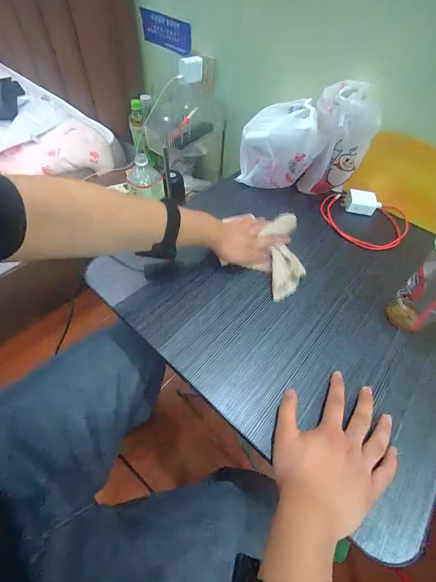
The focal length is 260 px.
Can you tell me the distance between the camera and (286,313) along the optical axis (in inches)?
17.38

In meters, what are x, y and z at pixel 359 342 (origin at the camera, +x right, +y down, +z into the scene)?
(0.226, 0.083, 0.420)

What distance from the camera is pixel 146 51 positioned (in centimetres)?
76.4

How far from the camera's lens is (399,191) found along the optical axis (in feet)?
2.102

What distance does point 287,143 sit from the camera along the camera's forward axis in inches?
21.22

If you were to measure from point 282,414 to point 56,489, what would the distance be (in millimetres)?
302

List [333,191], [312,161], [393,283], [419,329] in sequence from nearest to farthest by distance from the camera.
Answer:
1. [419,329]
2. [393,283]
3. [312,161]
4. [333,191]

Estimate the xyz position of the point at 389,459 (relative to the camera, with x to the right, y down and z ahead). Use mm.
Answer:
(206, 202, 316)

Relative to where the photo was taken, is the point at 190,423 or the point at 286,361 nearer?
the point at 286,361

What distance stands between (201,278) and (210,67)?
1.949 feet

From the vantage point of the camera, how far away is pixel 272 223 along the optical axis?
0.511 m

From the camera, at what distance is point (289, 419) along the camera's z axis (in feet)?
1.063

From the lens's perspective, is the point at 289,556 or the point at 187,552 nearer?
the point at 289,556

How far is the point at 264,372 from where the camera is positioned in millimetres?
386

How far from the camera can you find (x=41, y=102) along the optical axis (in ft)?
3.528

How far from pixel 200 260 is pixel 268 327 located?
6.94 inches

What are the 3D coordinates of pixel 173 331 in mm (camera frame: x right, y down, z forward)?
(-69, 63, 410)

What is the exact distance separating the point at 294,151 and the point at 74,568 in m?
0.744

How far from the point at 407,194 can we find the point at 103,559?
882 millimetres

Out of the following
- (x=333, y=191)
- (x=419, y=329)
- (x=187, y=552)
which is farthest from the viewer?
(x=333, y=191)

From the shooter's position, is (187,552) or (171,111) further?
(171,111)

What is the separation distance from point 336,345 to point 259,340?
0.122 metres

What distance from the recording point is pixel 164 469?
33.39 inches
